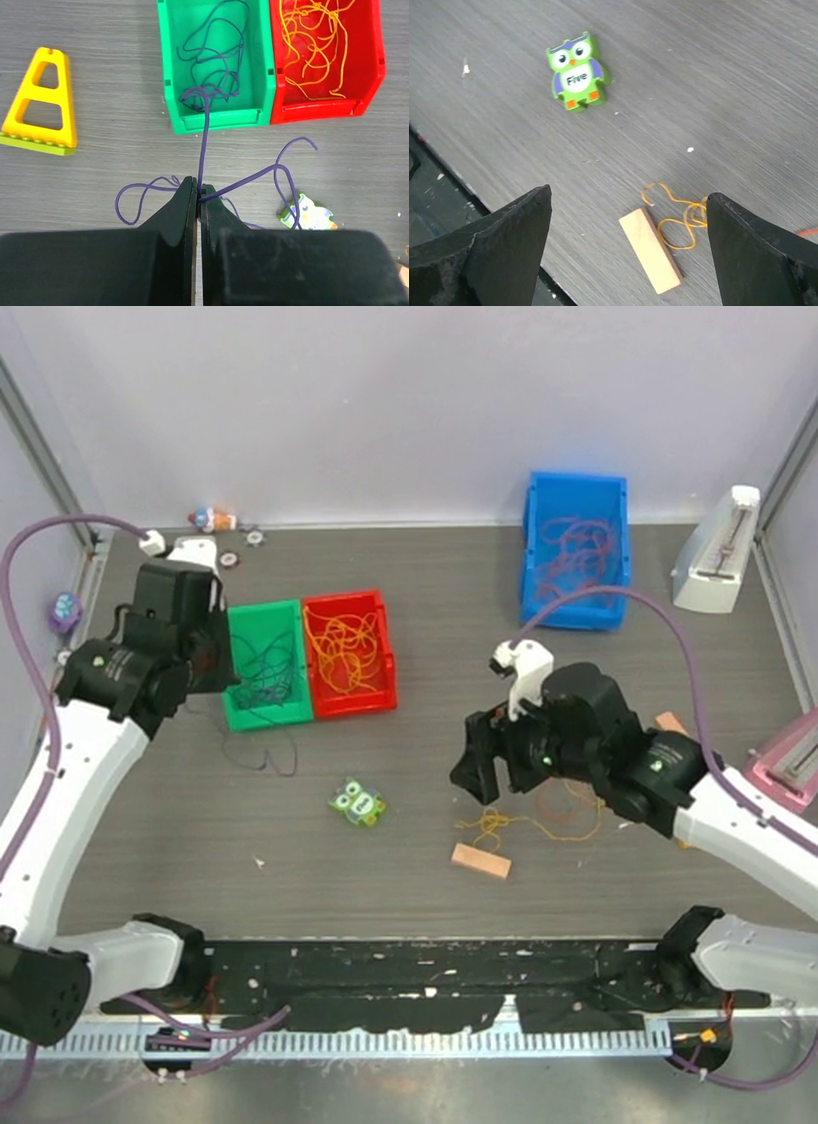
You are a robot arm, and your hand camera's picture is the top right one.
fingertips to the owl near (576, 72)	20.8 centimeters.
the block near (651, 251) left/right of gripper	Right.
the block near (651, 251) z-depth	29.8 centimeters.
